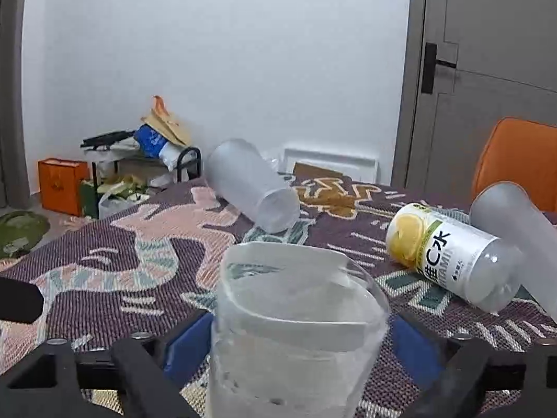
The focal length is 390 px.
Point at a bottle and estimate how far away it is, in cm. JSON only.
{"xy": [461, 258], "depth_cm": 30.3}
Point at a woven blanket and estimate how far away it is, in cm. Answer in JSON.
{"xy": [135, 270], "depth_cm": 33.5}
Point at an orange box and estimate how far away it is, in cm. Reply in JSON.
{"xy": [59, 178], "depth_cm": 213.5}
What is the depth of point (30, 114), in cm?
211.7
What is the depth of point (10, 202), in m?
2.277
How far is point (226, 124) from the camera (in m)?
1.937
